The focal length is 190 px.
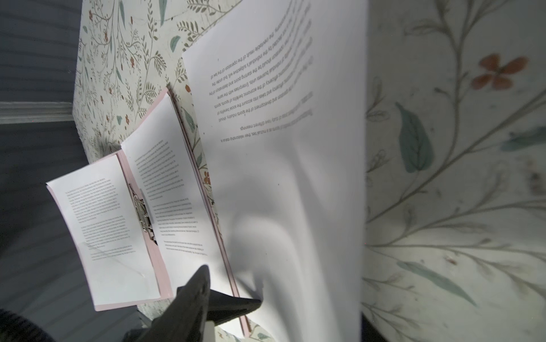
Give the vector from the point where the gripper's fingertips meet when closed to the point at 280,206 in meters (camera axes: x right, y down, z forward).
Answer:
(0.015, -0.019, 0.070)

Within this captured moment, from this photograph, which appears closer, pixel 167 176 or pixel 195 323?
pixel 195 323

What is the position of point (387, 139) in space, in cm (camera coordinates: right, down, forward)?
(6.9, -1.4, 10.5)

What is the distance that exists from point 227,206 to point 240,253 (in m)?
0.052

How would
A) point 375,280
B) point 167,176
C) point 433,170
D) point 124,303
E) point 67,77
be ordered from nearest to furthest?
1. point 433,170
2. point 375,280
3. point 167,176
4. point 124,303
5. point 67,77

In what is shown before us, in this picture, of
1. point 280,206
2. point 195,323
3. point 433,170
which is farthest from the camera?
point 280,206

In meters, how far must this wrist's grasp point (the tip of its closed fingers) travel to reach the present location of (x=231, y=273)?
0.166

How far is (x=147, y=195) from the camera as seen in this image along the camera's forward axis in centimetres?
35.4

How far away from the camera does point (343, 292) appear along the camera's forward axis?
5.63 inches

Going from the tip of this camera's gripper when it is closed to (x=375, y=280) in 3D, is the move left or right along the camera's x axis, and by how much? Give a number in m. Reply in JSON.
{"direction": "right", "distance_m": 0.075}

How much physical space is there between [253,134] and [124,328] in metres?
0.921

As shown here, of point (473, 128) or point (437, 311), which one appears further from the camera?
point (437, 311)

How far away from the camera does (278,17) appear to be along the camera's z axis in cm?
13.0

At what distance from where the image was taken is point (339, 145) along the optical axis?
0.122 metres

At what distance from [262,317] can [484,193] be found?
22.1 centimetres

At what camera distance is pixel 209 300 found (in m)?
0.185

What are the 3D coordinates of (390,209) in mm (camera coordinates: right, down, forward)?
(75, 23, 112)

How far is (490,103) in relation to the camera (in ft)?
0.262

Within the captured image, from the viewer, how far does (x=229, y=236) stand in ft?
0.736

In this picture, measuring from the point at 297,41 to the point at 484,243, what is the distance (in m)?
0.142

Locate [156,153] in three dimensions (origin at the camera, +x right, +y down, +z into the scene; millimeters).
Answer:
(-161, -19, 290)

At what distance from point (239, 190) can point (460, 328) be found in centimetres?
16.9

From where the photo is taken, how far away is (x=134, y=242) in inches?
16.22

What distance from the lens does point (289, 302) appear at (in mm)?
184

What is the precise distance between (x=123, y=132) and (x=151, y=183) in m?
0.132

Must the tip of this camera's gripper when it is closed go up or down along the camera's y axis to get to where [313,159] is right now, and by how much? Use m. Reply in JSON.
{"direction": "up", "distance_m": 0.055}

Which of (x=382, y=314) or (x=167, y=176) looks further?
(x=167, y=176)
